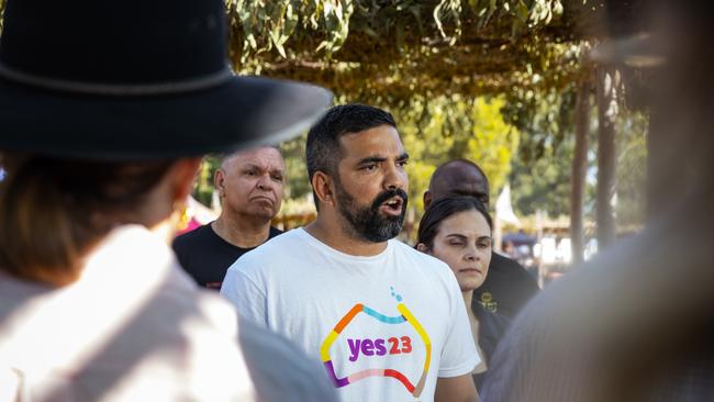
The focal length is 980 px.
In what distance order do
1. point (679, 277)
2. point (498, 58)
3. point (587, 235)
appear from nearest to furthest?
1. point (679, 277)
2. point (587, 235)
3. point (498, 58)

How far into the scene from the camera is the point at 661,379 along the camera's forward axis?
0.99m

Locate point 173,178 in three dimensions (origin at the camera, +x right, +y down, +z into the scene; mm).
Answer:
(-262, -32, 1398)

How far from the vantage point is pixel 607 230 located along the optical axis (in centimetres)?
116

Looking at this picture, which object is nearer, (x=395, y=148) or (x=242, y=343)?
(x=242, y=343)

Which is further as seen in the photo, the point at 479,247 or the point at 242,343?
the point at 479,247

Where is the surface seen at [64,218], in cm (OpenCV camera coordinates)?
(-39, 2, 130)

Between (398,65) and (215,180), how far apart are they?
11.9ft

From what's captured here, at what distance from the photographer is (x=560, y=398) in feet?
3.57

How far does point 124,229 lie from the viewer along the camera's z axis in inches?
53.1

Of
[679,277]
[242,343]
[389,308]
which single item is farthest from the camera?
[389,308]

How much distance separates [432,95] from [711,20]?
10.9 metres

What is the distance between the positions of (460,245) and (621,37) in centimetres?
389

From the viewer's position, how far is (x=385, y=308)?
10.9 ft

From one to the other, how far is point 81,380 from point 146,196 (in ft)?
0.86

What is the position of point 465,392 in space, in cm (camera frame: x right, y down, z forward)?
(39, 69, 354)

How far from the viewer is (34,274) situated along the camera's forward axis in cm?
132

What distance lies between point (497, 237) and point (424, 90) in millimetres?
12752

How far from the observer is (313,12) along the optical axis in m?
6.04

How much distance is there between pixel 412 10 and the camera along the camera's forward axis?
22.9 feet

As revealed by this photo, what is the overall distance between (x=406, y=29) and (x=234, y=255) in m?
3.19

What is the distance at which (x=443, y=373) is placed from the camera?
3.51 m
